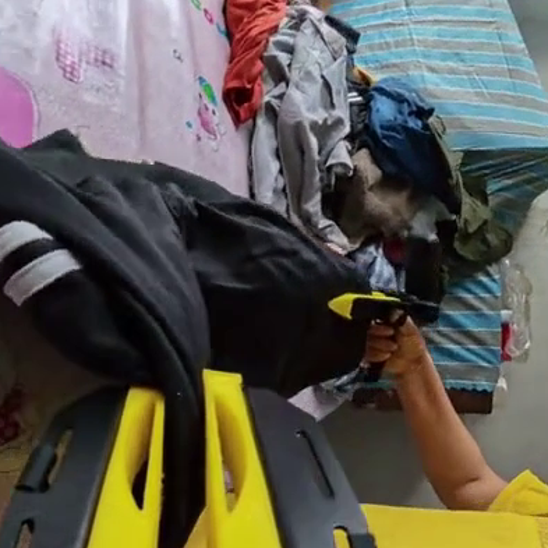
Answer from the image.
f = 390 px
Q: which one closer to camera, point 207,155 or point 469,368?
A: Point 207,155.
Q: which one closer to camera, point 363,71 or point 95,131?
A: Point 95,131.
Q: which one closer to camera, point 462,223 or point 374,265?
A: Point 374,265.
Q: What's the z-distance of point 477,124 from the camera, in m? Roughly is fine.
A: 1.9 metres.
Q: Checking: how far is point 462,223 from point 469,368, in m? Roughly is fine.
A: 0.7 metres.
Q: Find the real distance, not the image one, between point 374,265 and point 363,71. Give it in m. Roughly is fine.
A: 0.8 metres.
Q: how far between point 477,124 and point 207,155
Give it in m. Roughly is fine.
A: 1.7 metres.
